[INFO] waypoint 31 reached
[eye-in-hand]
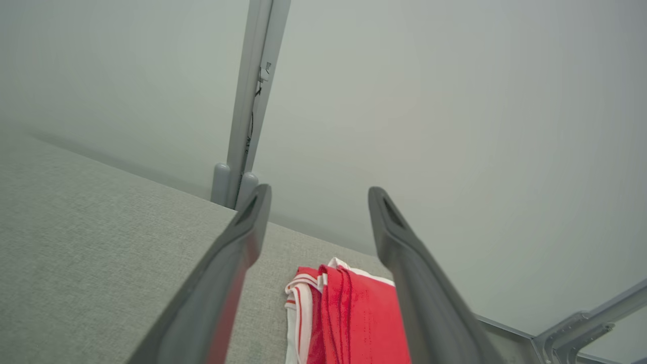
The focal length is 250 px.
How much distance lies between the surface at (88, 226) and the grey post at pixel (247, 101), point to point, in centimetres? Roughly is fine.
Roughly 34 cm in a straight line.
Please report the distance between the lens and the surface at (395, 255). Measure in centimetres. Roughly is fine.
The depth is 8 cm.
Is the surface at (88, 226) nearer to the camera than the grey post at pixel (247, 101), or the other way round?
Closer: the surface at (88, 226)
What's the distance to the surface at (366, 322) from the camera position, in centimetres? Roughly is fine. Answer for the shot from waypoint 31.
It's about 24 cm away.
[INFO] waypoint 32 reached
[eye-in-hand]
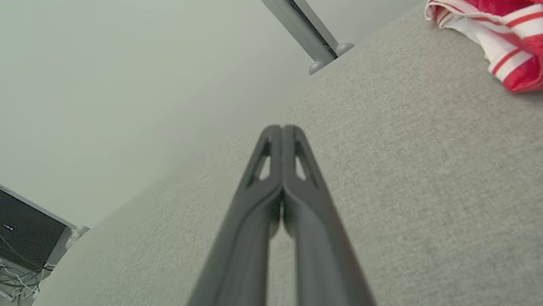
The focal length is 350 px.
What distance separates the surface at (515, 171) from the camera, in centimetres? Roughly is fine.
I'd estimate 18 cm.
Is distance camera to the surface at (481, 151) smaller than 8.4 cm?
No
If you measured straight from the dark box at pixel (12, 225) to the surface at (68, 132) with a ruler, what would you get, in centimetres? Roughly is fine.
Somewhere around 134 cm.
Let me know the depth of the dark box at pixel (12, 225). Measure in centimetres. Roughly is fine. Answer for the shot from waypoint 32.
It's roughly 186 cm from the lens.
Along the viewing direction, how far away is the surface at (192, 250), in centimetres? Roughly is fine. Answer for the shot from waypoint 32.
It's about 35 cm away.
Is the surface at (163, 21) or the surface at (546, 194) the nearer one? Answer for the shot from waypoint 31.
The surface at (163, 21) sits closer.
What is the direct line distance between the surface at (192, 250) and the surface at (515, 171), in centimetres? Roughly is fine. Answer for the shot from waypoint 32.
Close to 28 cm.
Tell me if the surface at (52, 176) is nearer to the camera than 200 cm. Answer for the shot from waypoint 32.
Yes
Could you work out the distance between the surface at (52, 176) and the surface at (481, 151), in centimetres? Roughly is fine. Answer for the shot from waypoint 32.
They're about 113 cm apart.
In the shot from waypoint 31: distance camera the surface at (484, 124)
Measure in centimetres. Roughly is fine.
Looks like 47 cm.
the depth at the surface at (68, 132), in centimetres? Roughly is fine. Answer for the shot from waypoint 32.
Depth: 89 cm.
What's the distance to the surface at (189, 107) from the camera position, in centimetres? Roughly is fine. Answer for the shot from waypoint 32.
That's 81 cm.
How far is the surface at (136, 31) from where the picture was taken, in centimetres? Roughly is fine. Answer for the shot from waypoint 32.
Around 68 cm.
